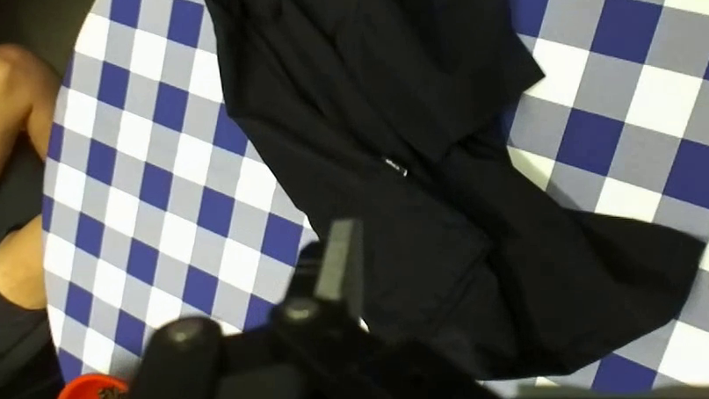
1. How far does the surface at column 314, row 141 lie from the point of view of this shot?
57 centimeters
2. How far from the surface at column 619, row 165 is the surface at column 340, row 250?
38 centimeters
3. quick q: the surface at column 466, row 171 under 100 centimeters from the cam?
yes
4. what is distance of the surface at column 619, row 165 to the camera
46 centimeters
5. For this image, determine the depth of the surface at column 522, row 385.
52 centimeters
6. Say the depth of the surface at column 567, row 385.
51 centimeters
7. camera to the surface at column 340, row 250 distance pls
14 centimeters
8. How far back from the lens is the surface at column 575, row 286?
48 centimeters
